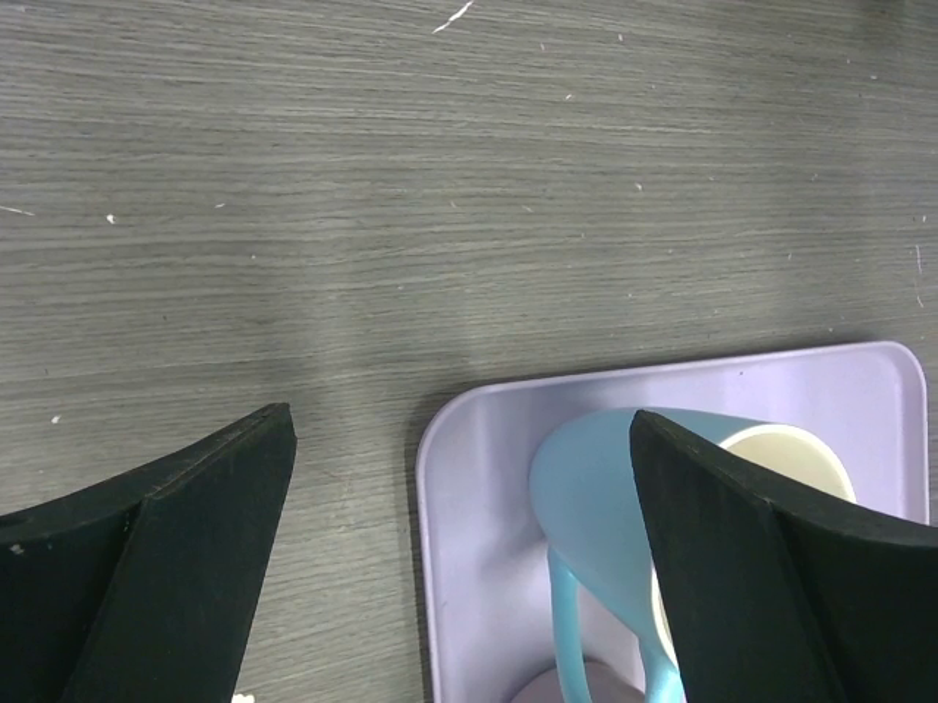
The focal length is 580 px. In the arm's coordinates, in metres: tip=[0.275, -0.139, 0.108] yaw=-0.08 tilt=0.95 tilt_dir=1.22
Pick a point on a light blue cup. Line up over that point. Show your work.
Light blue cup: pixel (584, 497)
Where the gripper would land: (382, 399)
Offset right in the image ≈ 0.060 m
Offset up in the image ≈ -0.033 m
Image right, in the arm's axes = (cos(yaw), sin(yaw)) = (cos(-0.08), sin(-0.08)) = (0.997, -0.080)
Image up, in the arm's axes = (-sin(yaw), cos(yaw)) = (0.080, 0.997)
Move = offset right × image right + offset up × image up = 0.060 × (0.997, -0.080) + (-0.033) × (0.080, 0.997) = (0.057, -0.038) m
Goal = tip + move = (0.275, -0.139) + (0.057, -0.038) = (0.332, -0.177) m
Distance to move = √(0.057² + (-0.038)²) = 0.069 m
Lined up before the move (within 0.02 m)? 0.069 ≥ 0.02, so no
